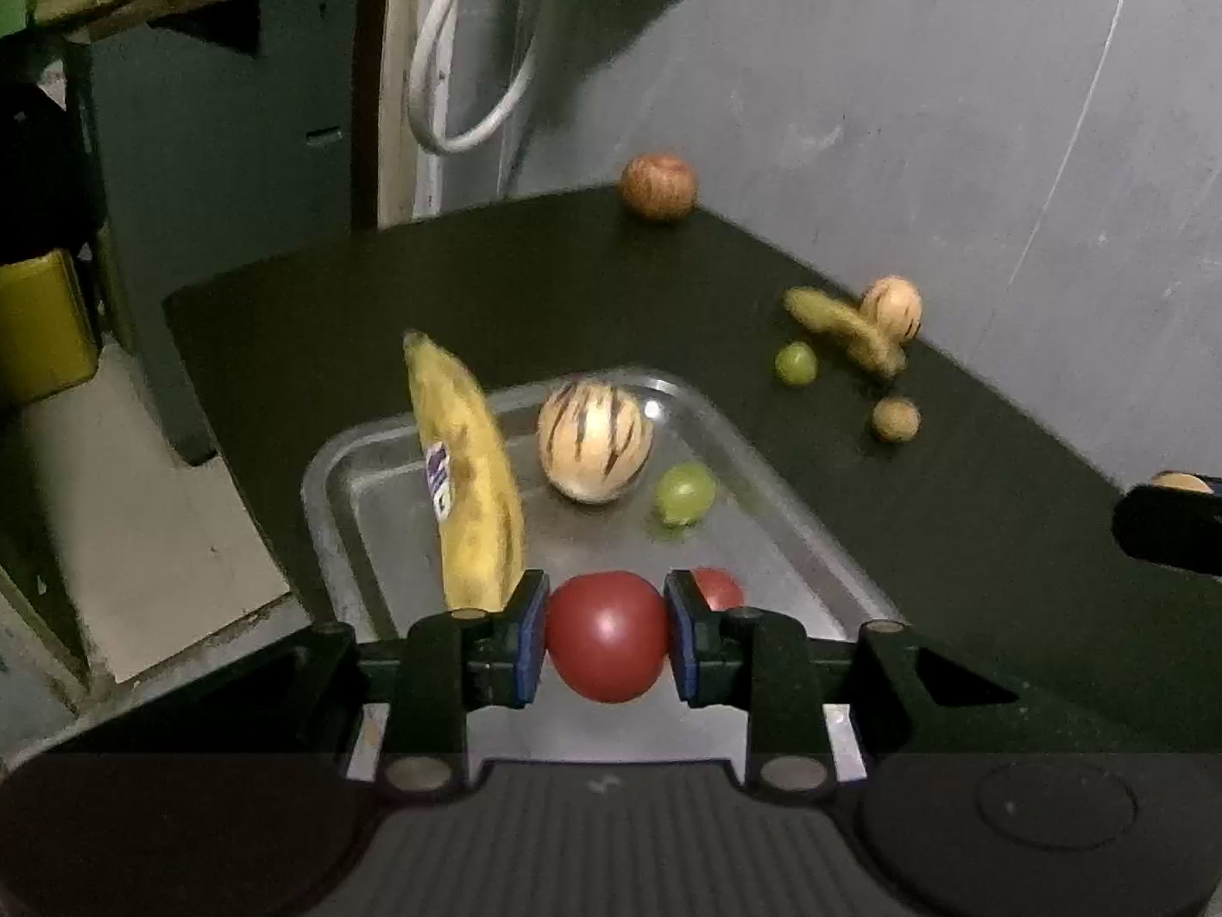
**To keep a tool well away from the apple, on which side of the large banana seen at <471, 490> should it wait, left or right in the image?**
left

**A scan reads the image's pixels row by row starting from the bottom. Which does it reach first, the green grape seen at <683, 492> or the small banana seen at <842, 328>?**
the green grape

**If objects in the photo were listed from top to bottom, which of the small banana seen at <842, 328> or the apple would come earlier?**
the apple

**Scanning the image from right to left, is the tan fruit seen at <896, 417> passed before the apple?**
yes

**If this photo were rotated 360 degrees, which side would the tan fruit seen at <896, 417> be on, right or left?**
right

**Which of the large banana seen at <471, 490> or the small banana seen at <842, 328> does not have the other one to its right, from the camera's view?**
the small banana

